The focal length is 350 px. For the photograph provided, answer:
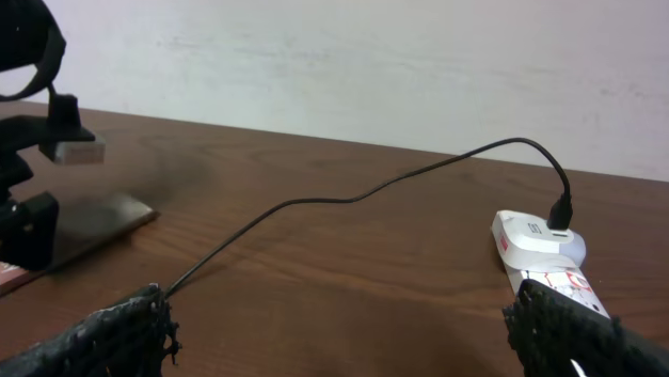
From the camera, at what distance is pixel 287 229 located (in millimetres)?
395

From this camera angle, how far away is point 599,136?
539 mm

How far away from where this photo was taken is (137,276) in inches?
12.86

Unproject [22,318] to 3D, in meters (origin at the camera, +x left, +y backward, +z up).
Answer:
(0.257, -0.283, -0.108)

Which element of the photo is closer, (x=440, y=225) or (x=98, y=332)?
(x=98, y=332)

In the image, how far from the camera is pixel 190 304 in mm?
300

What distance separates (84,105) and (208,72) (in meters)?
0.30

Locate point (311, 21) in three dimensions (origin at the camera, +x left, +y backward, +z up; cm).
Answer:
(3.6, -53.4, 25.8)

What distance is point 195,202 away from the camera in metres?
0.43

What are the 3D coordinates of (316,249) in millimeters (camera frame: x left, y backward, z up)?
(19, -368, -64)

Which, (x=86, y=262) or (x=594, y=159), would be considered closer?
(x=86, y=262)

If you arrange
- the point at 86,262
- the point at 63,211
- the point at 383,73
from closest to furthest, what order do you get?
the point at 86,262
the point at 63,211
the point at 383,73

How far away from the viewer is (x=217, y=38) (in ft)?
1.89

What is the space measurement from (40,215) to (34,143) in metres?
0.06

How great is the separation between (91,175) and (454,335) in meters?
0.50

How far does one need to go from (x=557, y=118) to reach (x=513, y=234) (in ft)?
1.04

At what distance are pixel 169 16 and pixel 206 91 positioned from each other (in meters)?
0.13

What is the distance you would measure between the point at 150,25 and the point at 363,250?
1.754 feet

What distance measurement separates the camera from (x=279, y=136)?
2.044 ft

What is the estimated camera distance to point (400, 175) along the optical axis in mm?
511

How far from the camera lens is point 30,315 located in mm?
285

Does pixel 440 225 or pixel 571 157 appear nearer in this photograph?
pixel 440 225

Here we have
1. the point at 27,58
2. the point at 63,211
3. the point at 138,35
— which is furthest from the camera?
the point at 138,35
